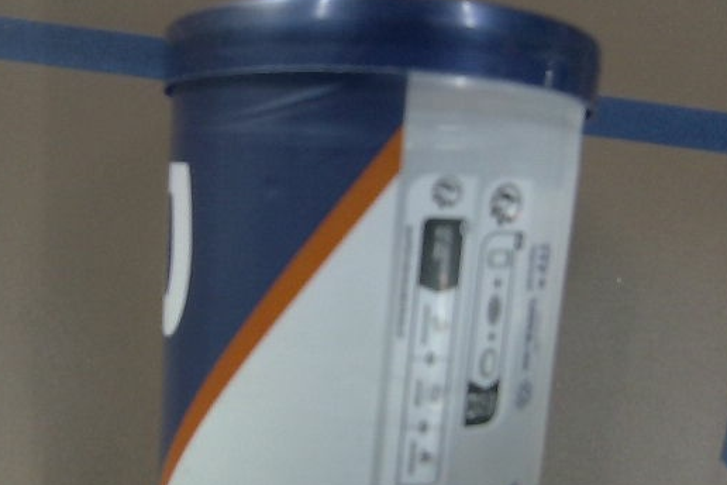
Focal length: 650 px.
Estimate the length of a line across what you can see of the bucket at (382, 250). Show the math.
Real size ≈ 6.5 cm
Edge pixels: (164, 302), (559, 310)
Size in the image = √((559 − 164)² + (310 − 302)²) = 395 px
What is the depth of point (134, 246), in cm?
16.4
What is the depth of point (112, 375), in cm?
16.8
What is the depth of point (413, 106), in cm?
8.6
